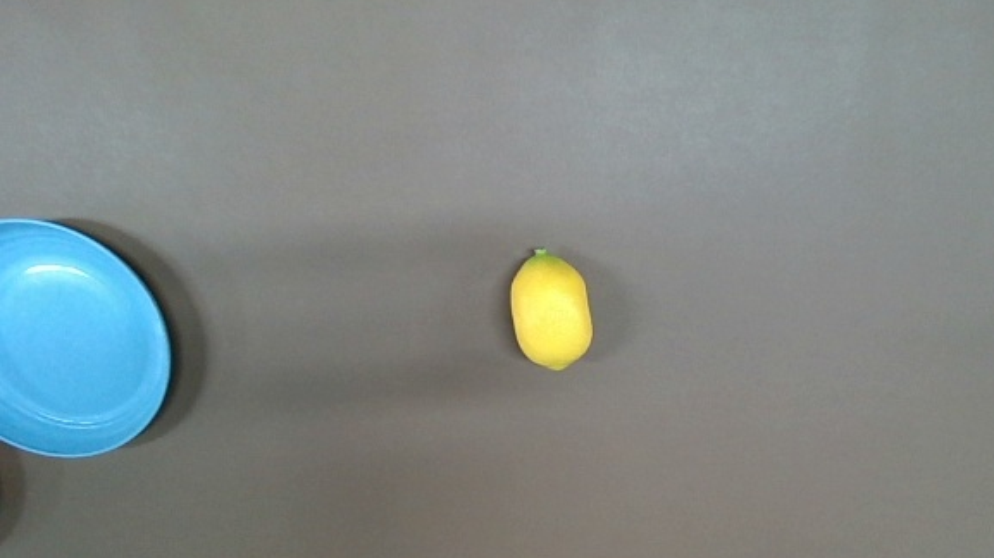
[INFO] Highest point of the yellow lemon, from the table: 5.4 cm
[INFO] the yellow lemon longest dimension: 8.8 cm
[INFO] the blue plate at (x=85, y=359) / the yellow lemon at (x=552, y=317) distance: 39.2 cm
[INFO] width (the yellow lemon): 5.3 cm
